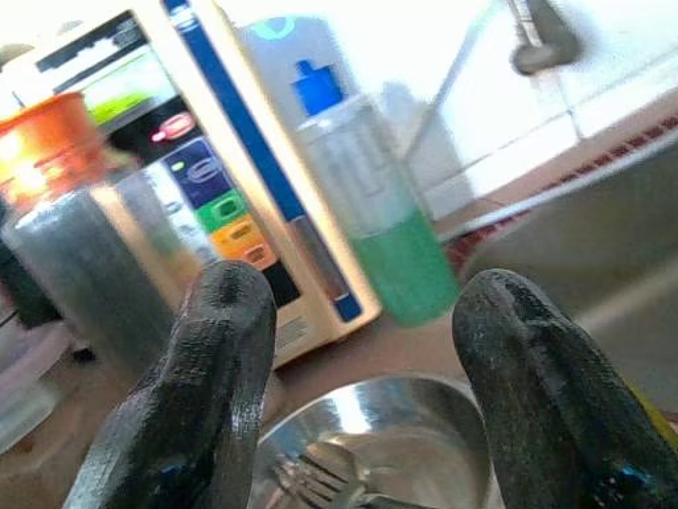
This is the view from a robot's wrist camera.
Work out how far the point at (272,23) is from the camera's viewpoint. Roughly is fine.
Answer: It's roughly 52 cm from the lens.
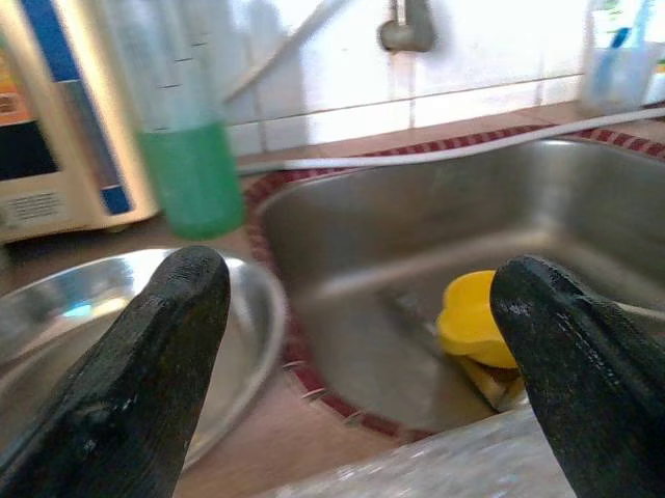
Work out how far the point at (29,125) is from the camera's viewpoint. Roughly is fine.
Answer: It's roughly 26 cm from the lens.
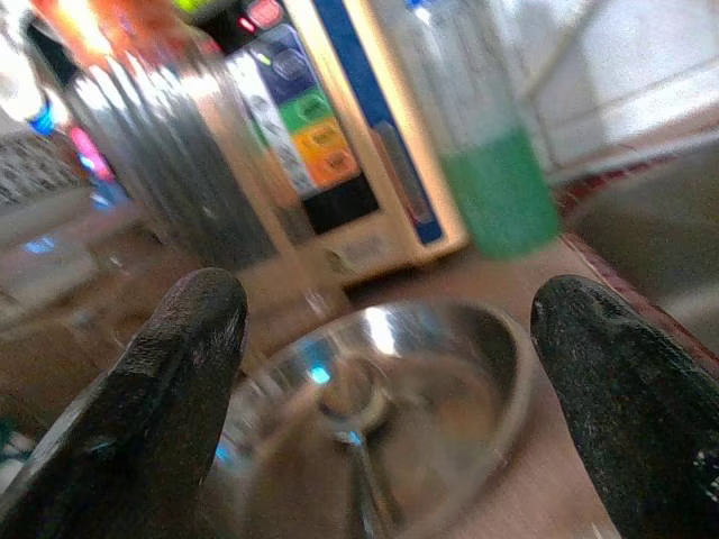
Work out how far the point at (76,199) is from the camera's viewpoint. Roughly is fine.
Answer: It's roughly 26 cm from the lens.
